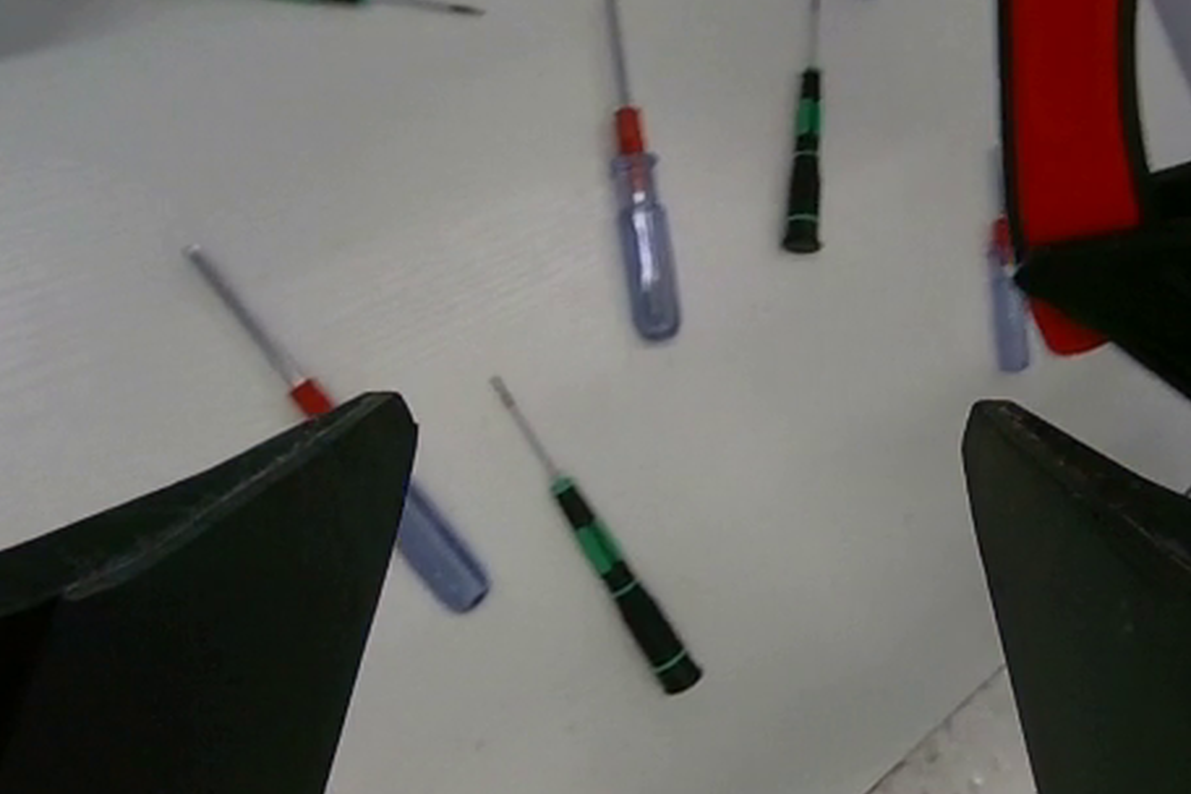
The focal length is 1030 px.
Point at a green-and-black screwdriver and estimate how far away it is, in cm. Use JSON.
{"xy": [664, 651], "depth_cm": 40.8}
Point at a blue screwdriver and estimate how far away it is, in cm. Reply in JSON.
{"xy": [646, 241], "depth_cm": 43.8}
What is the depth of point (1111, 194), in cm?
24.0
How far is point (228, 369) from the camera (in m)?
0.36
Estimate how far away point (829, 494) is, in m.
0.48
